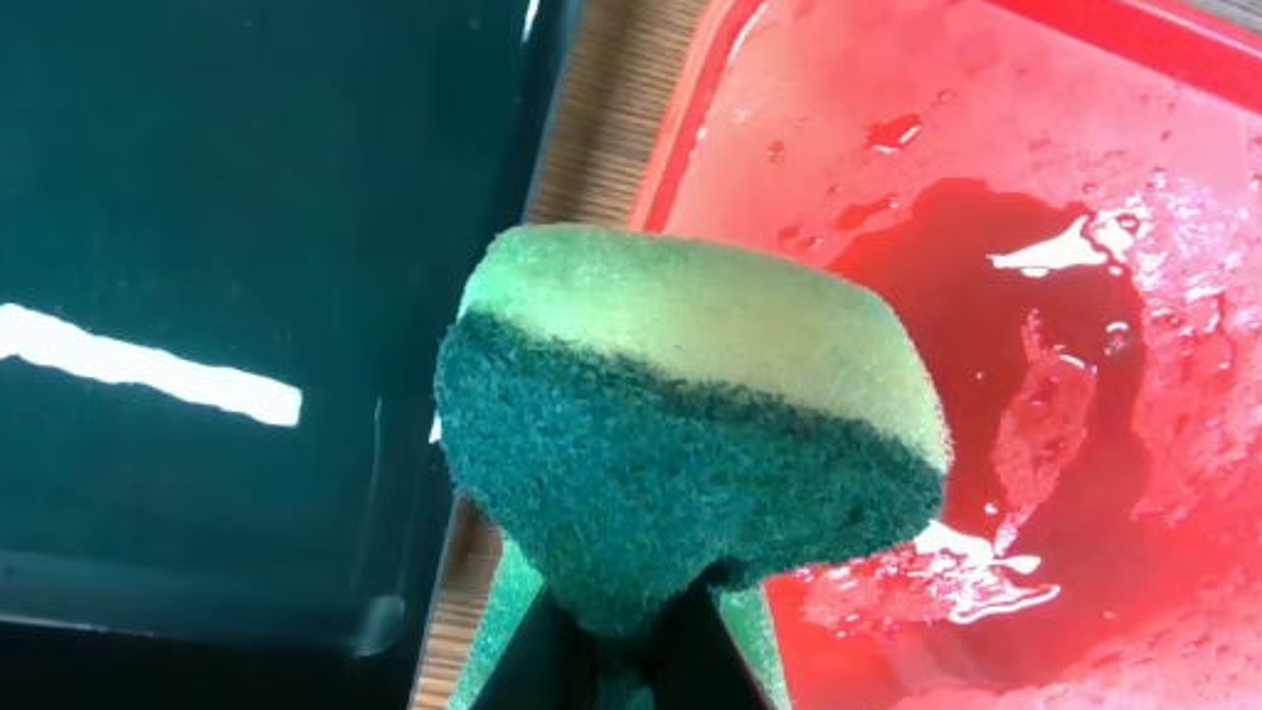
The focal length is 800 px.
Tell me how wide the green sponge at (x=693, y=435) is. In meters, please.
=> 0.050 m.
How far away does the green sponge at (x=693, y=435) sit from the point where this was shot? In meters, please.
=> 0.074 m.
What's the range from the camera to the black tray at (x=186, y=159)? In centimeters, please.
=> 20.5 cm.
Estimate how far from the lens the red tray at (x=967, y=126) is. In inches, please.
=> 8.8 in.
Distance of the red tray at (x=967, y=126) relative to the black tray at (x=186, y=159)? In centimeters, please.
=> 21.1 cm.
